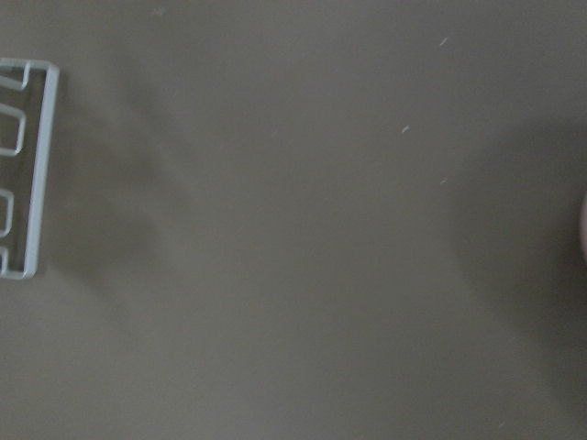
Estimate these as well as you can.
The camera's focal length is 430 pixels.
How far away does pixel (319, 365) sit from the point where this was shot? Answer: 0.380 metres
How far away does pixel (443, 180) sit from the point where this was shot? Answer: 0.381 metres
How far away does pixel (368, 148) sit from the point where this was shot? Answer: 0.386 metres
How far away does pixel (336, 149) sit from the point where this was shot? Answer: 0.388 metres
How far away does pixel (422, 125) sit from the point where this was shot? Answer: 0.384 metres
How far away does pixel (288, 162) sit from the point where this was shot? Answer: 0.389 metres
